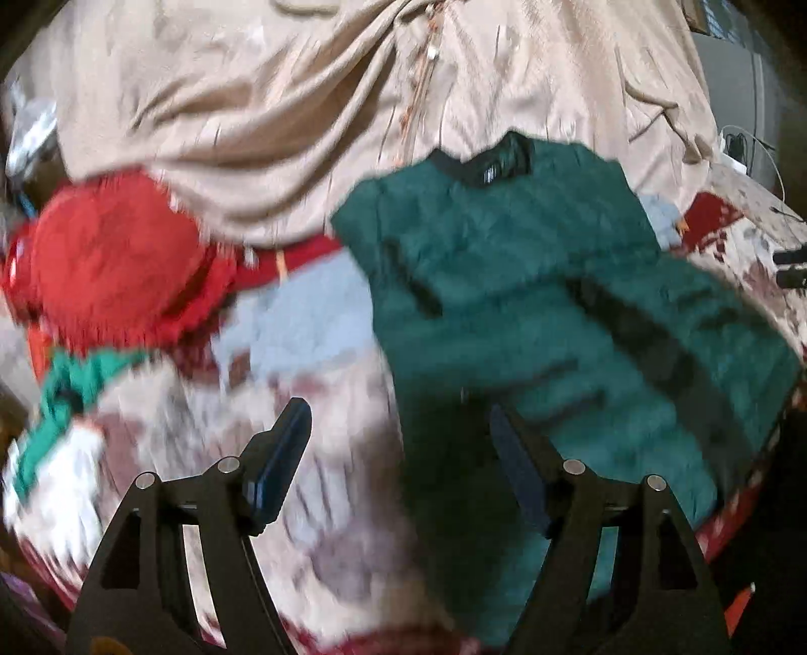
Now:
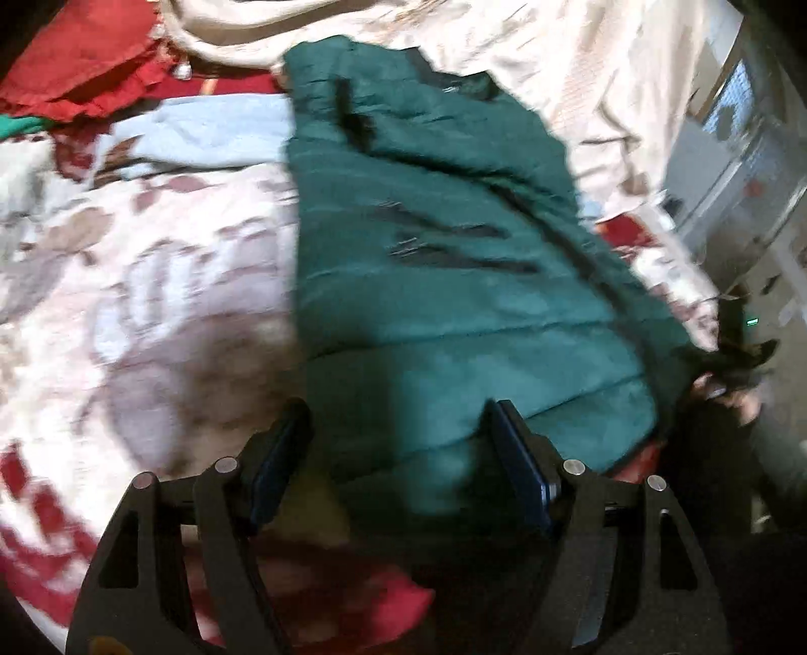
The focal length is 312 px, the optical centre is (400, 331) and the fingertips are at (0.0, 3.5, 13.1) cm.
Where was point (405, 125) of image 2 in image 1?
[464, 265]
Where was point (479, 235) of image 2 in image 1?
[552, 382]
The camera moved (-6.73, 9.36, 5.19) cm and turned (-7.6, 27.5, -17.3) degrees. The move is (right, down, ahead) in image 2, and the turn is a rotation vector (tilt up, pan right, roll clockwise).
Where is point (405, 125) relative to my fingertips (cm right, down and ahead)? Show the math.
Same point in image 1: (464, 265)
Lens distortion: too large to triangulate
Depth by eye ≈ 25.4 cm
Right of the camera ≈ 0.5 cm
Down from the camera ≈ -20.0 cm
From the fingertips = (right, down, depth) - fingertips = (0.5, -20.0, 25.4) - (0.0, 3.5, 13.1) = (0.5, -23.5, 12.3) cm
Would the fingertips close on that exact spot? no
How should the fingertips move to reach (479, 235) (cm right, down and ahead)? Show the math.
Same point in image 1: (552, 382)
Lens distortion: too large to triangulate
Depth by eye ≈ 21.0 cm
Right of the camera ≈ 5.6 cm
Down from the camera ≈ -6.8 cm
From the fingertips = (right, down, depth) - fingertips = (5.6, -6.8, 21.0) - (0.0, 3.5, 13.1) = (5.6, -10.3, 7.9) cm
Would the fingertips close on that exact spot? no
